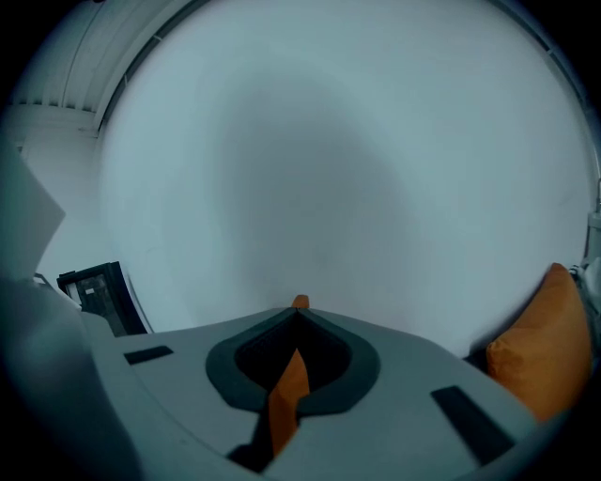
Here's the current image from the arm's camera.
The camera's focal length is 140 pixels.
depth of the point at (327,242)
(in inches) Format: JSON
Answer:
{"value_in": 6.4}
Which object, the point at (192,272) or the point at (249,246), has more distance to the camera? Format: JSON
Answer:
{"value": "point at (192,272)"}
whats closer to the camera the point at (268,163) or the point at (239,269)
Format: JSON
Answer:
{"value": "point at (268,163)"}
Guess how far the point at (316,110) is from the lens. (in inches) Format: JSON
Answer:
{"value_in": 5.4}
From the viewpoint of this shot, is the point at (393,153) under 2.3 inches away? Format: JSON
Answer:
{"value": false}
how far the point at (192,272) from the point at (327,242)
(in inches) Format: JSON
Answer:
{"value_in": 9.4}
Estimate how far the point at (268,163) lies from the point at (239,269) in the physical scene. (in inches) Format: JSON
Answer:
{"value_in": 5.8}
